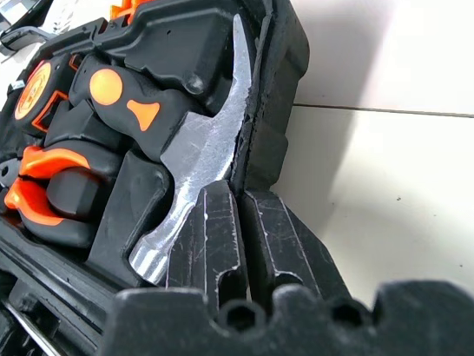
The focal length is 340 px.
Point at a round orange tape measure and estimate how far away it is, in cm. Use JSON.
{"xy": [36, 86], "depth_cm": 23.1}
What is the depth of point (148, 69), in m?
0.156
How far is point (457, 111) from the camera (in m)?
0.108
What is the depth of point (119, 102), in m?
0.155
